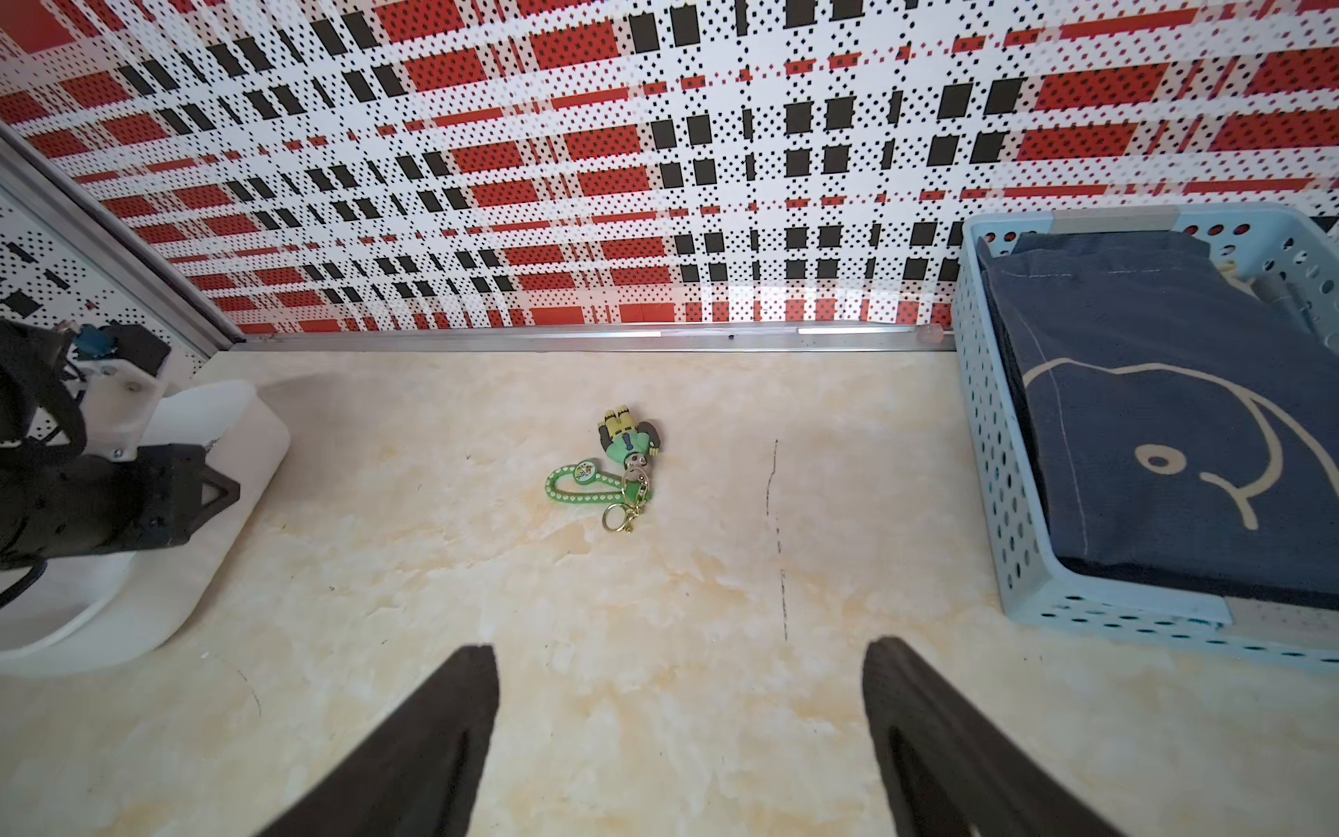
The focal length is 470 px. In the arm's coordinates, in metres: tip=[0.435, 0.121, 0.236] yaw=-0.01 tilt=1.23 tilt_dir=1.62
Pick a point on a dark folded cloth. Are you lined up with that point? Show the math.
Dark folded cloth: pixel (1160, 404)
Where the gripper would land, going straight down: (746, 813)
Gap right in the picture: about 0.245 m
Gap up in the picture: about 0.151 m
Picture right, in the arm's axes = (cos(yaw), sin(yaw)) = (cos(-0.01), sin(-0.01)) = (1.000, -0.010)
Picture up, in the arm's axes = (-sin(yaw), cos(yaw)) = (0.010, 1.000)
Move = gap right * picture right + gap up * picture up = 0.245 * (1.000, -0.010) + 0.151 * (0.010, 1.000) = (0.247, 0.149) m
Goal = tip + move = (0.435, 0.121) + (0.247, 0.149) = (0.682, 0.270) m
Distance to move = sqrt(0.247^2 + 0.149^2) = 0.288 m
Lined up (within 0.02 m)? 0.288 >= 0.02, so no
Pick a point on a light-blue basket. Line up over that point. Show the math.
Light-blue basket: pixel (994, 471)
Where the gripper would land, going straight down: (746, 813)
Gap right in the picture: about 0.181 m
Gap up in the picture: about 0.161 m
Picture right, in the arm's axes = (cos(yaw), sin(yaw)) = (cos(-0.01), sin(-0.01)) = (1.000, -0.010)
Picture up, in the arm's axes = (-sin(yaw), cos(yaw)) = (0.010, 1.000)
Move = gap right * picture right + gap up * picture up = 0.181 * (1.000, -0.010) + 0.161 * (0.010, 1.000) = (0.183, 0.159) m
Goal = tip + move = (0.435, 0.121) + (0.183, 0.159) = (0.618, 0.280) m
Distance to move = sqrt(0.183^2 + 0.159^2) = 0.242 m
Lined up to begin with (within 0.02 m)? 0.242 >= 0.02, so no
